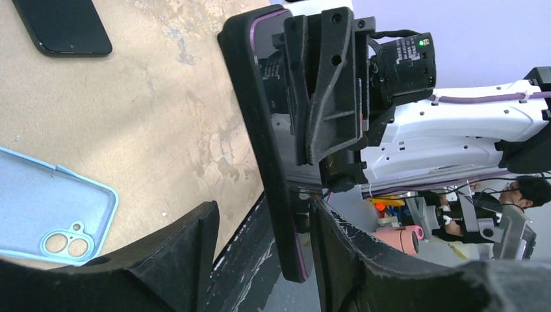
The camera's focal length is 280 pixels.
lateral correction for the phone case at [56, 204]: left
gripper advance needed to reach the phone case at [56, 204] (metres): 0.05
